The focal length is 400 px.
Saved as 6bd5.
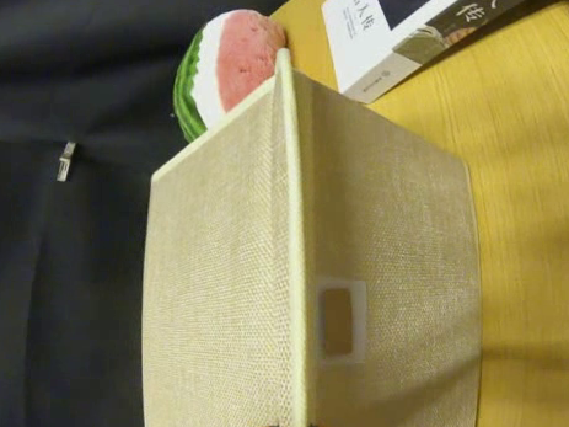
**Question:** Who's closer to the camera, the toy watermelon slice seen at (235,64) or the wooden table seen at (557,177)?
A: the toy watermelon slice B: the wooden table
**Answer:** B

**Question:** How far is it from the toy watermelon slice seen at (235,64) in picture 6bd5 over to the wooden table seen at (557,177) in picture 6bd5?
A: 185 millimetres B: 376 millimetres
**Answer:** B

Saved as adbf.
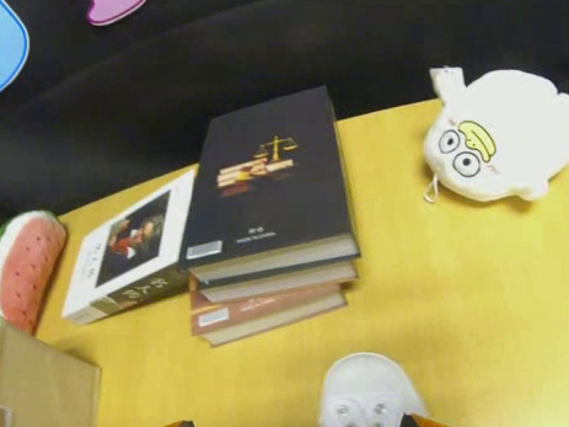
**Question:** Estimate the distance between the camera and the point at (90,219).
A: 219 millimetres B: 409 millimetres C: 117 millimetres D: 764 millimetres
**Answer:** D

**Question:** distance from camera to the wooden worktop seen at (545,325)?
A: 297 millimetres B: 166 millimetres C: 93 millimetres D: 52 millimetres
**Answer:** A

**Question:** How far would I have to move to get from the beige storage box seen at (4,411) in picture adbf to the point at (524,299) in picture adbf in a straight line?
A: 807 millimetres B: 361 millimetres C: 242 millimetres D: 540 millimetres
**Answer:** D

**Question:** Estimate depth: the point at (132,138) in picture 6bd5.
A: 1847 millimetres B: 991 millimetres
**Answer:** B

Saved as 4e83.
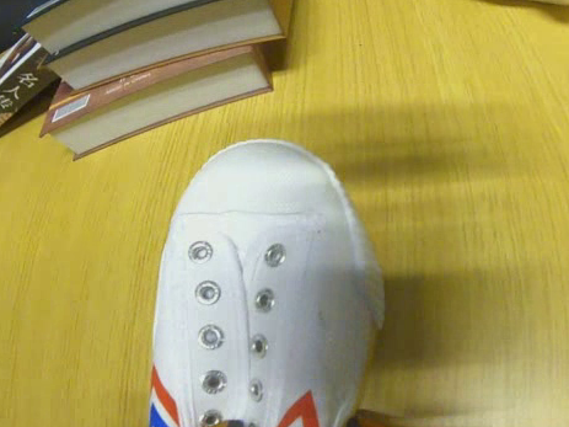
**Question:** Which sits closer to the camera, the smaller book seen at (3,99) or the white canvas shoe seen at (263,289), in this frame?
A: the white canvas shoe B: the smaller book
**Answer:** A

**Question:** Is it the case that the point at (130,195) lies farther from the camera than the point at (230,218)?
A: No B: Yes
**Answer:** B

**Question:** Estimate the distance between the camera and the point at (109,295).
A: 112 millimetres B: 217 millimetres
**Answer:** B

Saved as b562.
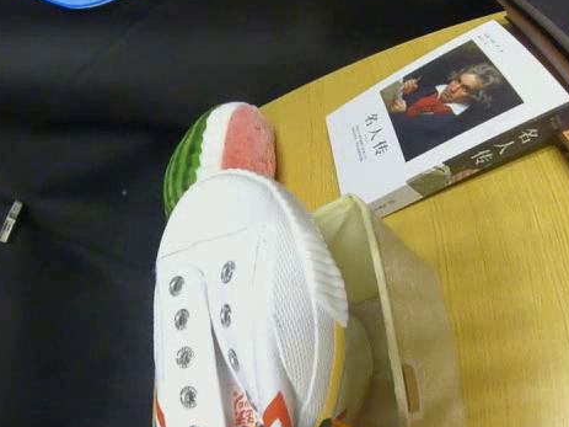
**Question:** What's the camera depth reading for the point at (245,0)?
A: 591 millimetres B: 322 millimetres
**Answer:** A

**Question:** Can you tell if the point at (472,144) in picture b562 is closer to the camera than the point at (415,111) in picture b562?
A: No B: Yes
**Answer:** B

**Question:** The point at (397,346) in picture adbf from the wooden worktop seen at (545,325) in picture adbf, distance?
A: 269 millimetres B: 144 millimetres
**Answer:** B

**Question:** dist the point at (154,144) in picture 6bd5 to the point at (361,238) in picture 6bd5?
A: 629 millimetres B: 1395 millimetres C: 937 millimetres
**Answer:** C

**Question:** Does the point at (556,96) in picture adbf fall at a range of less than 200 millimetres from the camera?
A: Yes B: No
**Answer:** B

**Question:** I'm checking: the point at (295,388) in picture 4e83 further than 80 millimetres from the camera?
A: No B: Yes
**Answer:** B

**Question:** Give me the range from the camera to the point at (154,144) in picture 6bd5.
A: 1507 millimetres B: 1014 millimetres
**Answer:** B

